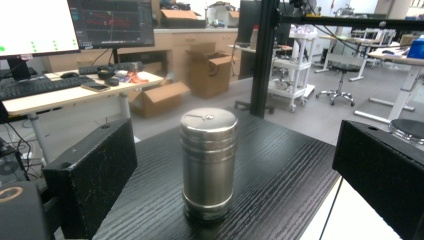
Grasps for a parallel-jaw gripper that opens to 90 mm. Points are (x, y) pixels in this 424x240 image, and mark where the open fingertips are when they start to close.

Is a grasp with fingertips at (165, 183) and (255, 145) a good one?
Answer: Yes

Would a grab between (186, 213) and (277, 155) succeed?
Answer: No

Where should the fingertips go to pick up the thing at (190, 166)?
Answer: [[167, 153], [249, 155]]

